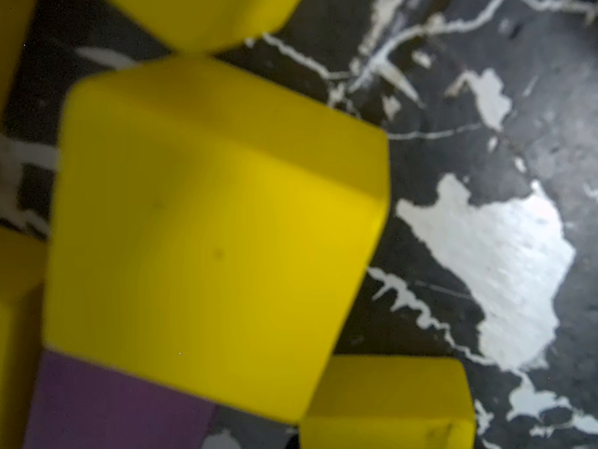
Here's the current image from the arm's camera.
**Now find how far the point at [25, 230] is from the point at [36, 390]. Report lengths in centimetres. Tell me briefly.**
Around 2.6 centimeters.

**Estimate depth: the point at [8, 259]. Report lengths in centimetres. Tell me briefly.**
Somewhere near 8.3 centimeters.

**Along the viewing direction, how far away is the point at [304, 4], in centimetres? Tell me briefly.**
Roughly 6.2 centimeters.

